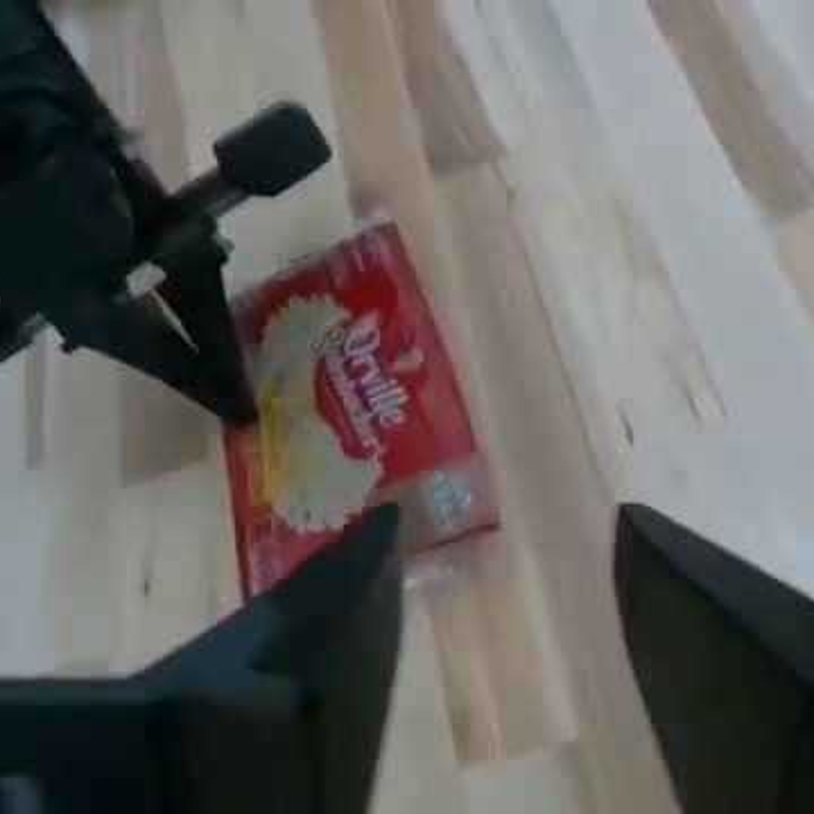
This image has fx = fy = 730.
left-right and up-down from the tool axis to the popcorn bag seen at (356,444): 45 mm to the left, 63 mm down
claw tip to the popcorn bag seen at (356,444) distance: 196 mm
